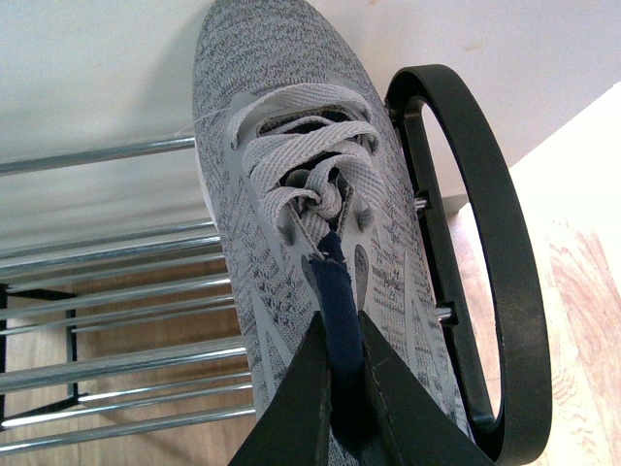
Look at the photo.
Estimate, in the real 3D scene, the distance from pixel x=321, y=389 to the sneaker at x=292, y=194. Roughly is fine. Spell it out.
Five centimetres
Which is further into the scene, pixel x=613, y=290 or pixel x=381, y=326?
Pixel x=613, y=290
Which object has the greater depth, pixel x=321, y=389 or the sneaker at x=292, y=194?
The sneaker at x=292, y=194
